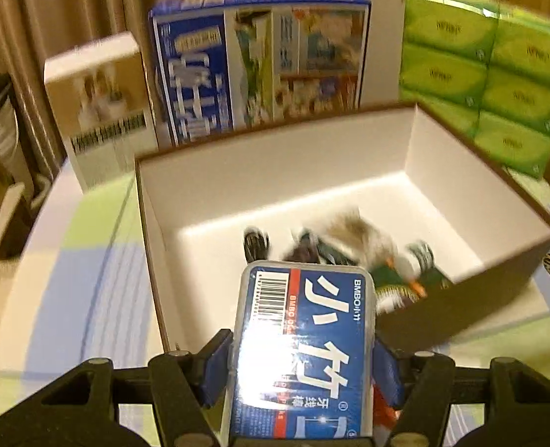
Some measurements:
shallower of the dental floss case at (305,344) and the checked tablecloth at (77,290): the dental floss case
depth reading for the open box at (413,156): 19 inches
direct distance the checked tablecloth at (77,290)–the dental floss case at (305,344): 14 inches
